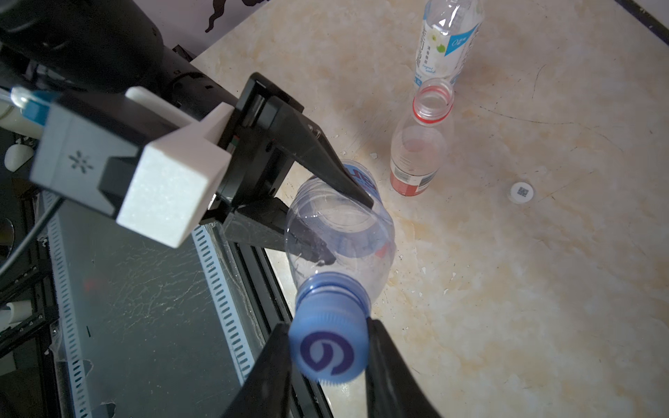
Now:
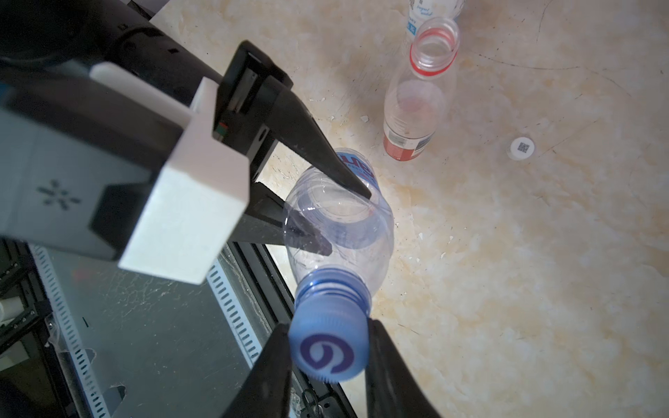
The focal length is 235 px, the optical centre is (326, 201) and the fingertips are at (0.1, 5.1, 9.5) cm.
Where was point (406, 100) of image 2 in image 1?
[410, 142]
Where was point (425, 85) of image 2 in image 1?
[427, 130]
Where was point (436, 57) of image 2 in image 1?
[434, 109]
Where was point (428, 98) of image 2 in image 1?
[430, 141]
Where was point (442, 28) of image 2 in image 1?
[440, 86]
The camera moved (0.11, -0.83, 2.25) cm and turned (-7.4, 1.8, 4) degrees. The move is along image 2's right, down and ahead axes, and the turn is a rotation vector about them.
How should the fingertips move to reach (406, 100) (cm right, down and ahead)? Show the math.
In image 1: (410, 142)
Lens distortion: small
With the camera's turn undone = (410, 142) rotated by (7.4, -1.8, -4) degrees = (400, 104)
Disparity in x = 400 - 406 = -6 px, too small to triangulate
Depth by eye: about 21.2 cm
Right of the camera: about 7.3 cm
Down from the camera: about -8.5 cm
From the fingertips = (right, down, depth) - fingertips = (7.3, -8.5, 21.2) - (0.1, 5.1, 9.5) = (7.2, -13.6, 11.7) cm
Between the fingers? no
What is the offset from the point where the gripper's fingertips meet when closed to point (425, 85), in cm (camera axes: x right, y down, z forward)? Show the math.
In image 1: (427, 130)
Lens distortion: small
With the camera's turn undone = (427, 130) rotated by (7.4, -1.8, -4) degrees = (417, 89)
Disparity in x = 417 - 425 = -8 px, too small to triangulate
Depth by eye: about 18.5 cm
Right of the camera: about 7.8 cm
Down from the camera: about -8.5 cm
From the fingertips = (right, down, depth) - fingertips = (7.8, -8.5, 18.5) - (0.1, 5.1, 9.5) = (7.7, -13.6, 9.0) cm
Between the fingers? no
